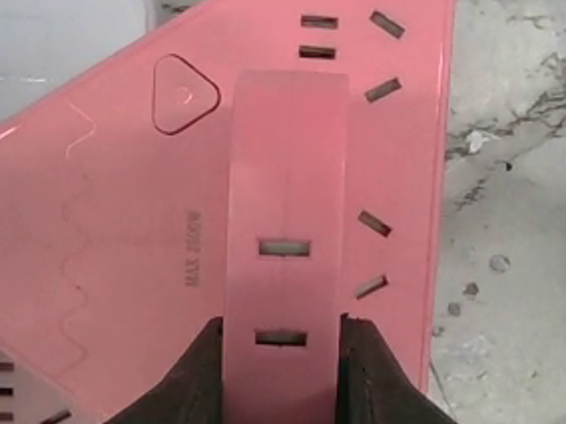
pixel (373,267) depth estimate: 7 in
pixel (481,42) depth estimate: 9 in
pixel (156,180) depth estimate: 6 in
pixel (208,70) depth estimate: 6 in
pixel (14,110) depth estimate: 7 in
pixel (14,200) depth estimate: 6 in
